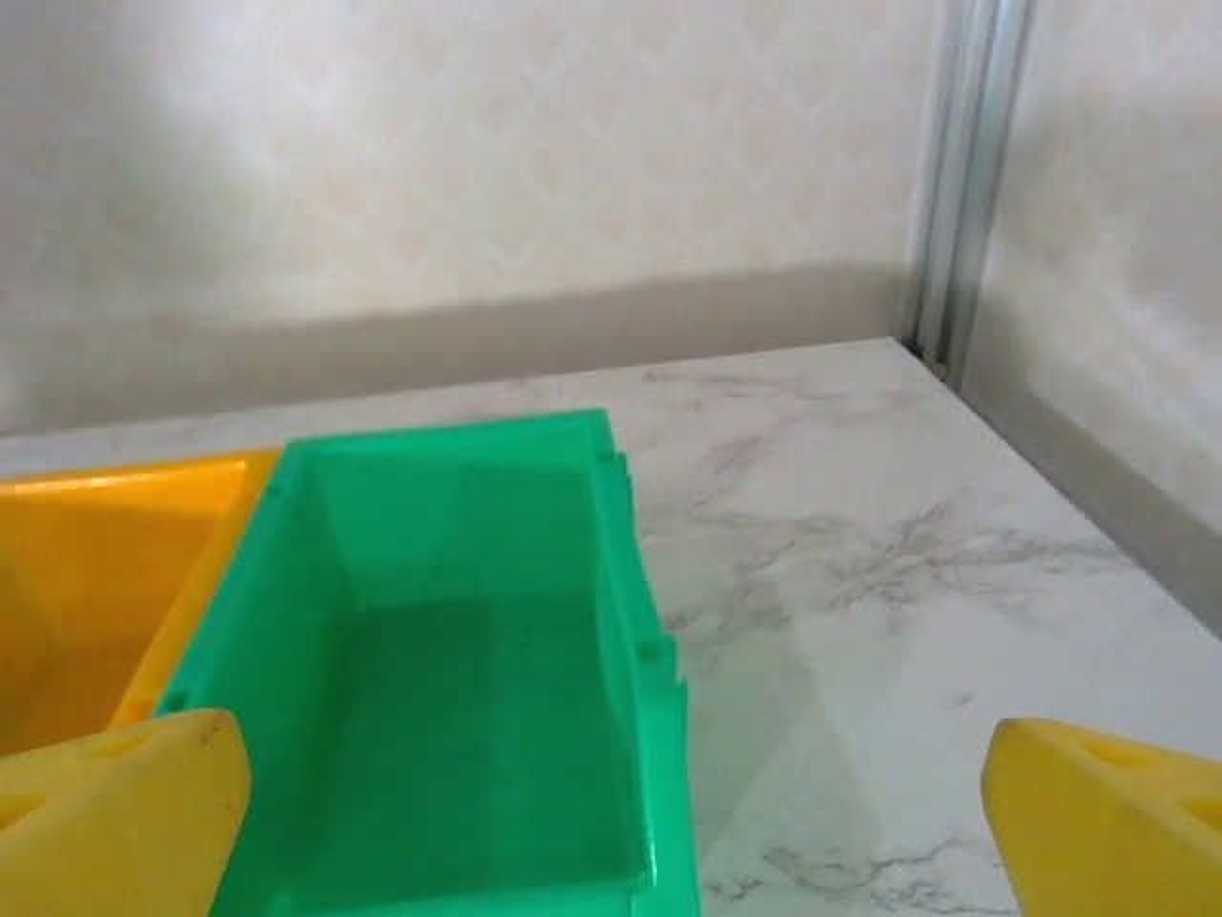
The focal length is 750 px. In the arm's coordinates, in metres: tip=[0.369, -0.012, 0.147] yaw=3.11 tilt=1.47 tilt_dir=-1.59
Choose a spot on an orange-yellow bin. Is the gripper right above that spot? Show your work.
Orange-yellow bin: at (111, 553)
Where the gripper would land: below the image
Gap right in the image ≈ -0.198 m
Gap up in the image ≈ 0.162 m
Image right, in the arm's axes = (cos(yaw), sin(yaw)) = (cos(3.11), sin(3.11)) = (-1.000, 0.032)
Image up, in the arm's axes = (-sin(yaw), cos(yaw)) = (-0.032, -1.000)
Move = gap right * image right + gap up * image up = -0.198 * (-1.000, 0.032) + 0.162 * (-0.032, -1.000) = (0.193, -0.168) m
New position = tip + move = (0.369, -0.012) + (0.193, -0.168) = (0.562, -0.180) m
Distance to move = sqrt(0.193^2 + (-0.168)^2) = 0.256 m
Lined up (within 0.02 m)? 0.256 >= 0.02, so no
